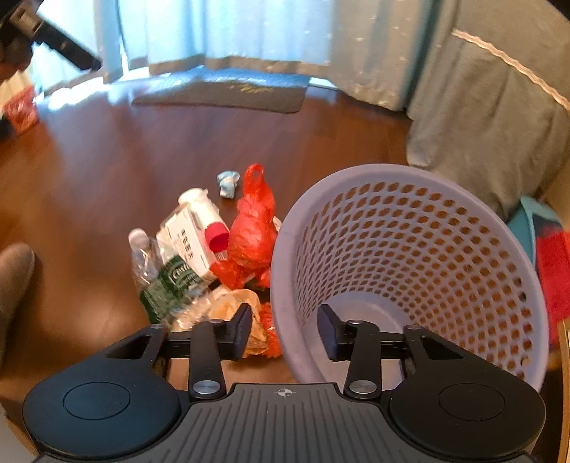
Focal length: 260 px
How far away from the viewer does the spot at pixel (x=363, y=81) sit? 70.8 centimetres, roughly.
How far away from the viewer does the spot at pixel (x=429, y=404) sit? 5.1 centimetres, roughly.
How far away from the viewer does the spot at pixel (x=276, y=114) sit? 67.4 centimetres, roughly.
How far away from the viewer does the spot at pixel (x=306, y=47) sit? 72.9 centimetres, roughly.
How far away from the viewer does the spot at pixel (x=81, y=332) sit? 32.6 centimetres, roughly.
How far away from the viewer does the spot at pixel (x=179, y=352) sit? 8.2 centimetres, roughly.
